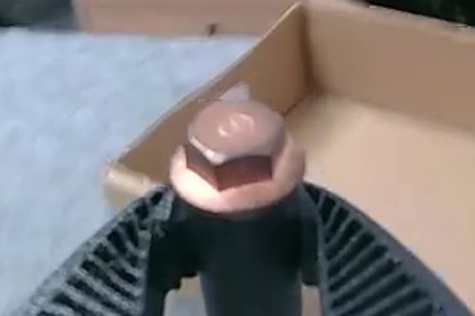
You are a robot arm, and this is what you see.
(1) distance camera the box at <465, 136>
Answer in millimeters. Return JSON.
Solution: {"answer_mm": 388}
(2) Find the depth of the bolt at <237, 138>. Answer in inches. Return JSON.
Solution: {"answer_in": 4.5}
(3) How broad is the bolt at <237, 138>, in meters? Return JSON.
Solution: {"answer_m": 0.016}
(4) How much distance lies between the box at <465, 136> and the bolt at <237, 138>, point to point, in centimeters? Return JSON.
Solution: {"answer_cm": 29.4}
